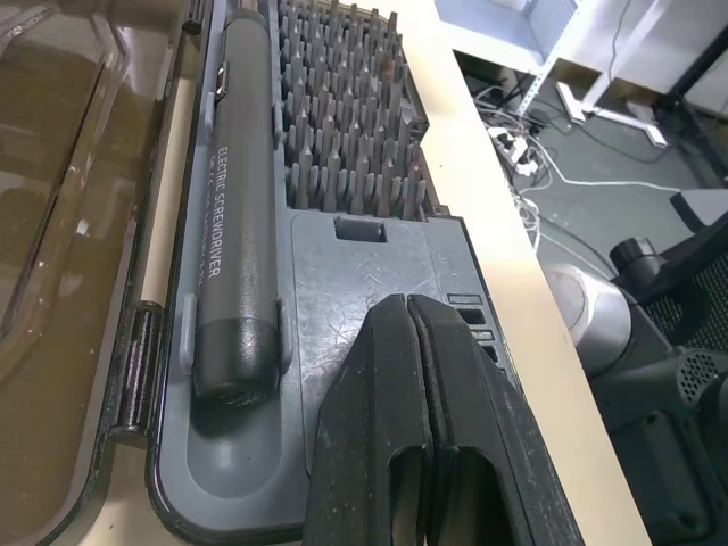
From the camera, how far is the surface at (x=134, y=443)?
8.3cm
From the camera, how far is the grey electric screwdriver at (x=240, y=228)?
9.4cm
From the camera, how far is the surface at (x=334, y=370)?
9.1cm
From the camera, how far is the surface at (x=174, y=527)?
6.9cm
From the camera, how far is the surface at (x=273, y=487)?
7.5cm
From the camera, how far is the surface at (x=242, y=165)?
10.5cm
